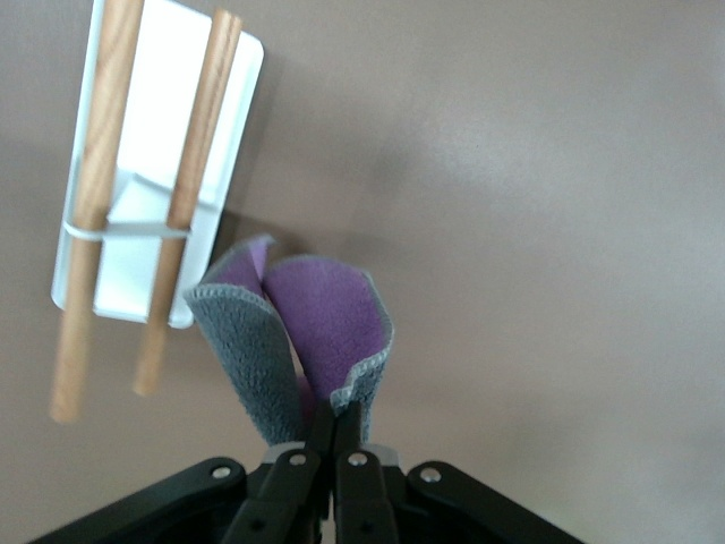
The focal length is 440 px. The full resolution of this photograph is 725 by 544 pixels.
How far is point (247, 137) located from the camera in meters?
0.341

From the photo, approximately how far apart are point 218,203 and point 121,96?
15.4cm

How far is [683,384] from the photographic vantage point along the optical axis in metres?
0.654

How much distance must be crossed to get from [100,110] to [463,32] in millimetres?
280

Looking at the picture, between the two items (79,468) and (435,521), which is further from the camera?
(79,468)

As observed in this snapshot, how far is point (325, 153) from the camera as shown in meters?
0.363

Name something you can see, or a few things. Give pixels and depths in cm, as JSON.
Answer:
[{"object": "purple underside", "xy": [329, 323], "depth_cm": 20.0}, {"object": "rack", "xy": [159, 170], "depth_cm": 32.7}]

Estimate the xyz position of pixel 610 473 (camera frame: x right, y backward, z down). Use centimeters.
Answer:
(39.4, -70.2, 31.7)

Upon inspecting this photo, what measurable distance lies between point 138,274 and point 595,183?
0.442 meters

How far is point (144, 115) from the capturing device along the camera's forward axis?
0.310 m

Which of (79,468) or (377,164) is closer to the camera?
(377,164)

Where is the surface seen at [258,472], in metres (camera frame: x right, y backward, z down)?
(-0.030, -0.123, 0.055)

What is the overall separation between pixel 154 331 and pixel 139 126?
0.488 feet

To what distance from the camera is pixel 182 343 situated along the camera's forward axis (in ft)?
1.312

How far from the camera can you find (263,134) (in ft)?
1.125

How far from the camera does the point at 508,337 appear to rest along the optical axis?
1.672 feet

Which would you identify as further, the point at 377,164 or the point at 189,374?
the point at 189,374

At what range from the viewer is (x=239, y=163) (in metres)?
0.347
